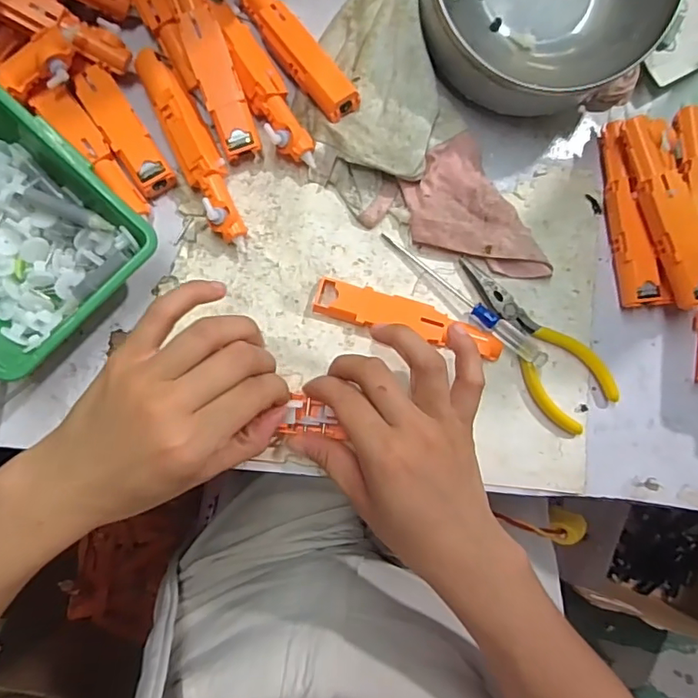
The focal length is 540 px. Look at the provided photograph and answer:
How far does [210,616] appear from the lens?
40.4cm

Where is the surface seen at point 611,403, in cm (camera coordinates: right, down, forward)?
(16.8, 3.5, 34.5)

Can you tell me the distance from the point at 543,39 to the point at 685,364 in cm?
22.5

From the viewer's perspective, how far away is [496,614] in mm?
278

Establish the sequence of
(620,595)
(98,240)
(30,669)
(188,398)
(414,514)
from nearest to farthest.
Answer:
(188,398) < (414,514) < (98,240) < (30,669) < (620,595)

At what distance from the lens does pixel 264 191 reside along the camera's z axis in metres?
0.34

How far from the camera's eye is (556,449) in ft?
1.11

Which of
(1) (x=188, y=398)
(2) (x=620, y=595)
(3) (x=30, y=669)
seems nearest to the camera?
(1) (x=188, y=398)

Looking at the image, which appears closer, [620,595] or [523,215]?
[523,215]

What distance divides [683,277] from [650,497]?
0.454 feet

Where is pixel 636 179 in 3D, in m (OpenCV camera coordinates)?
(0.178, -0.105, 0.333)

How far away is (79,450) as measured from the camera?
247 millimetres

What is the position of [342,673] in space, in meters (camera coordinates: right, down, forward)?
(-0.004, 0.197, 0.326)

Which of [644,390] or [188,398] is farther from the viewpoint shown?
[644,390]

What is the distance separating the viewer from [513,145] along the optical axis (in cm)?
35.9

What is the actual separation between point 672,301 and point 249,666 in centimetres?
34.9

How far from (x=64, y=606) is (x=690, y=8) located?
1.07 meters

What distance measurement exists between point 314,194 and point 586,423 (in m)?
0.23

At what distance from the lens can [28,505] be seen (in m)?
0.25

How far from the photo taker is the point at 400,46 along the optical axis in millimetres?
332

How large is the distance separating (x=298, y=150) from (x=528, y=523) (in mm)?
318

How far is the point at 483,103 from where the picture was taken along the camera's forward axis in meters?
0.34

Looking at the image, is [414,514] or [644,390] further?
[644,390]
